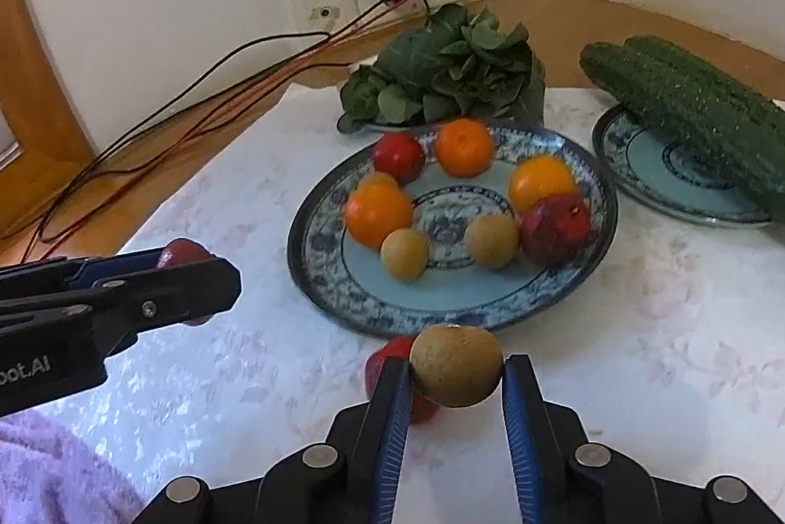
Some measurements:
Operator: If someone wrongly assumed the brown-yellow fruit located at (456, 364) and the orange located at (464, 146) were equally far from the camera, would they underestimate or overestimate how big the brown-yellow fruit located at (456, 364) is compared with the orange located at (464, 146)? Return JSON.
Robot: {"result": "overestimate"}
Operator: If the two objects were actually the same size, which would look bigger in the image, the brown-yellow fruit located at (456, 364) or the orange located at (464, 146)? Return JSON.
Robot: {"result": "the brown-yellow fruit"}
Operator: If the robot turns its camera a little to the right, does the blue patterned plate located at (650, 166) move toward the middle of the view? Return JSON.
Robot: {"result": "yes"}
